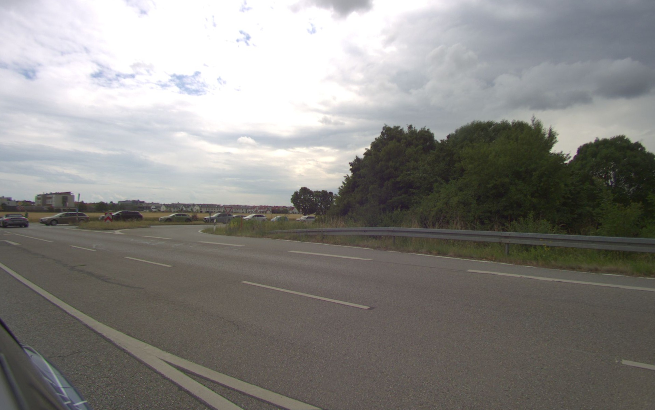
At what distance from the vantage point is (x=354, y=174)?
1240 inches

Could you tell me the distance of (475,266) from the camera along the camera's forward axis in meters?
8.60

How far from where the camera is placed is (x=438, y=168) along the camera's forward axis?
62.7 ft

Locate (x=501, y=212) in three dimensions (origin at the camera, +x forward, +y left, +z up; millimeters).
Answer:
(15029, -7934, -360)

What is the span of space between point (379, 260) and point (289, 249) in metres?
4.08

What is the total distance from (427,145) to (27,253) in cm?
2713

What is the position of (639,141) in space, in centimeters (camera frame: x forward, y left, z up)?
(2872, -2672, 509)

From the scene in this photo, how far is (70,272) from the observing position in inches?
332

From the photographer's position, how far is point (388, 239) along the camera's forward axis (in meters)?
12.9

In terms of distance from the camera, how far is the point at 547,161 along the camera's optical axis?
45.6ft

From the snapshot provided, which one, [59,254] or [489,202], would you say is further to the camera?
[489,202]

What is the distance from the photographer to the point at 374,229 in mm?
13285

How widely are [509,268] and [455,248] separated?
3636 mm

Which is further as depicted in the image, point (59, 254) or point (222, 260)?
point (59, 254)

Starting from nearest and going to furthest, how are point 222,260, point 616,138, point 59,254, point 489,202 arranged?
point 222,260 → point 59,254 → point 489,202 → point 616,138

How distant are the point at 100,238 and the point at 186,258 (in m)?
11.4

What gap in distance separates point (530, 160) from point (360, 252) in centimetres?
922

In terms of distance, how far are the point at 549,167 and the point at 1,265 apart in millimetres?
19029

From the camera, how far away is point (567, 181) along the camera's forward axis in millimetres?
14381

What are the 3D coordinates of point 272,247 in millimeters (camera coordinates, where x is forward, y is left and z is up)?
(13163, 1930, -1646)

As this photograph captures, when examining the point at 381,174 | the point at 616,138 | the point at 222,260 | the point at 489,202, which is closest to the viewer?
the point at 222,260

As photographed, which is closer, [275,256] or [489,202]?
[275,256]

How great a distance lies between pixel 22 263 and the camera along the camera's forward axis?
9908 millimetres
